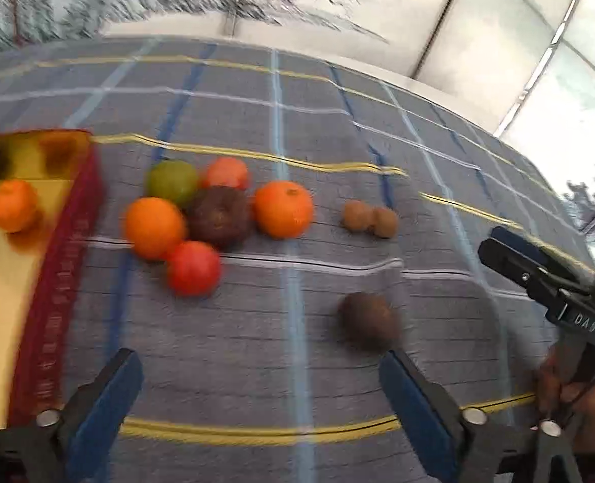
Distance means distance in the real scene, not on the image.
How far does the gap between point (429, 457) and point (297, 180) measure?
0.744ft

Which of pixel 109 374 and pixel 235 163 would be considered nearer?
pixel 109 374

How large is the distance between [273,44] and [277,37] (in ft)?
0.070

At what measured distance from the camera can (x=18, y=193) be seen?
0.457 feet

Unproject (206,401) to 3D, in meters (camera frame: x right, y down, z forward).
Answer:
(-0.045, 0.081, 0.138)

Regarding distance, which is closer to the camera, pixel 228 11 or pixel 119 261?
pixel 119 261

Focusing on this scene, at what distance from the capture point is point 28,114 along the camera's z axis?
8.99 inches

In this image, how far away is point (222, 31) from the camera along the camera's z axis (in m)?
0.576

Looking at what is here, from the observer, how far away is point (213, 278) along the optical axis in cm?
16.5

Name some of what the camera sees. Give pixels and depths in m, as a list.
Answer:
- dark red wall (62, 286): 0.129 m
- dark brown fruit (220, 216): 0.184 m
- green fruit (172, 182): 0.184 m
- lone dark fruit (368, 321): 0.167 m

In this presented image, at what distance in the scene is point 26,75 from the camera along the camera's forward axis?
27.9cm

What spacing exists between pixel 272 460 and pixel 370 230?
0.177 metres

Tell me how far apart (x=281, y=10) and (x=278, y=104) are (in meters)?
0.426

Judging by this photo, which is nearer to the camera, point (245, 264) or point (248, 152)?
point (245, 264)

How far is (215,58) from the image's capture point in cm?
39.3

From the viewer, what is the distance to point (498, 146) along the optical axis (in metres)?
0.561

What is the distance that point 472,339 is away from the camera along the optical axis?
0.216 meters

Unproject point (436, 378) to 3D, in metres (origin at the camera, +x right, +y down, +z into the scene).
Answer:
(0.098, 0.091, 0.185)
